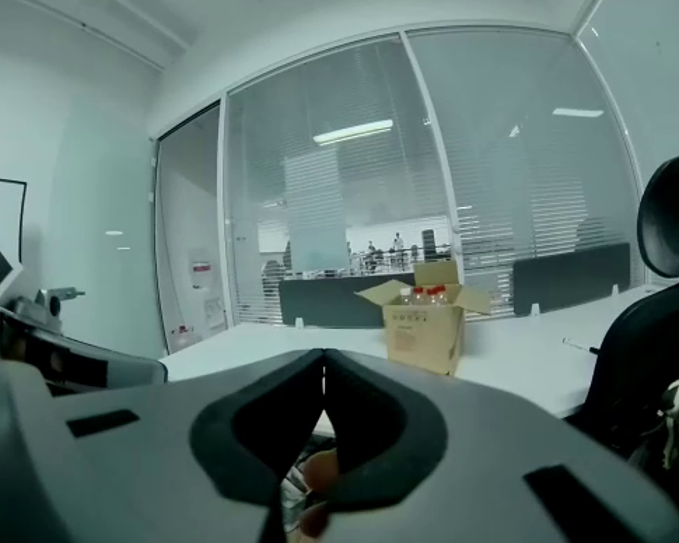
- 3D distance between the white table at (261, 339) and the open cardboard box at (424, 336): 722 mm
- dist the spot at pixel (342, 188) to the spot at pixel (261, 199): 482 mm
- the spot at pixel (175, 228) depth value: 1878 mm
